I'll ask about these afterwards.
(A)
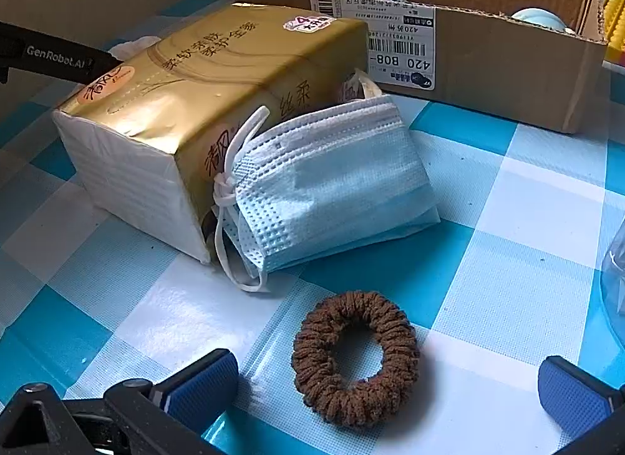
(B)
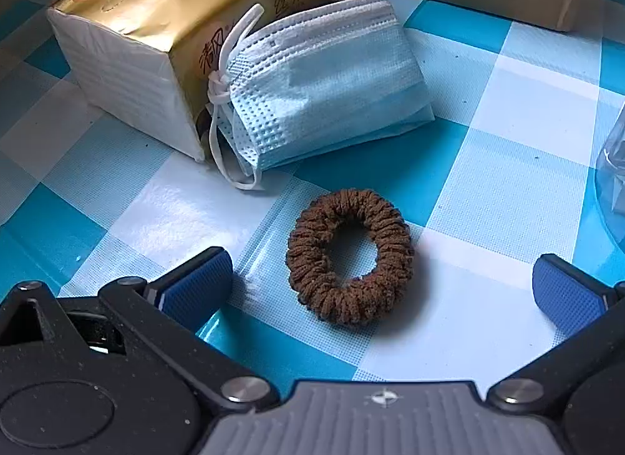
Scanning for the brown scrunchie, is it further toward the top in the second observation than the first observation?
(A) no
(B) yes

(B)

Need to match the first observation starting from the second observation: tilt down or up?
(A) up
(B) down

(A)

